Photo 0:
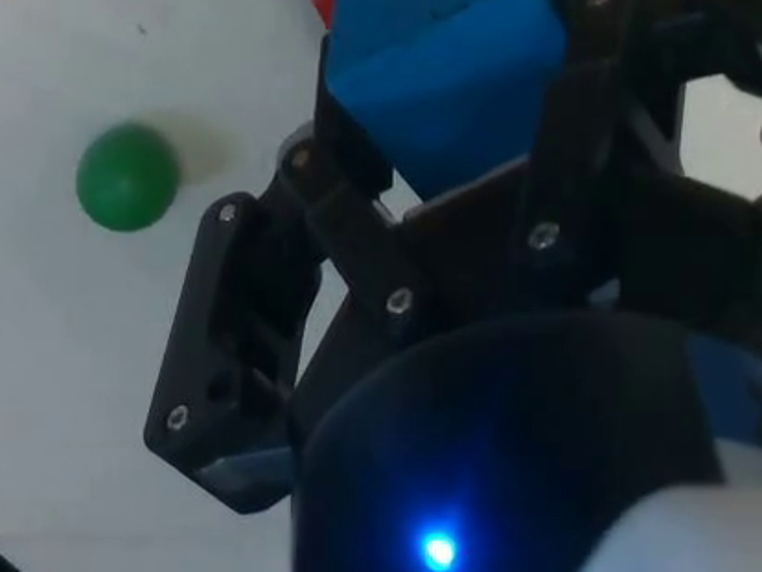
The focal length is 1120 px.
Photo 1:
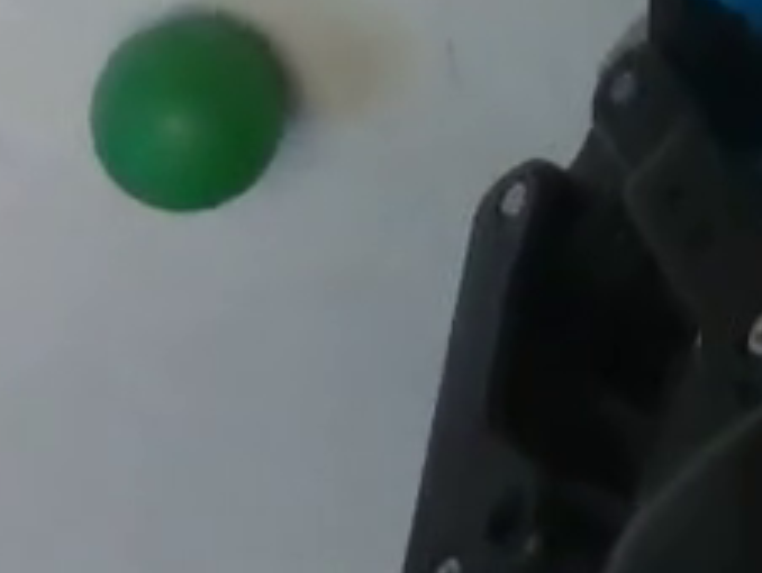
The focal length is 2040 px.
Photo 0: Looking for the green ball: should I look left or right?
left
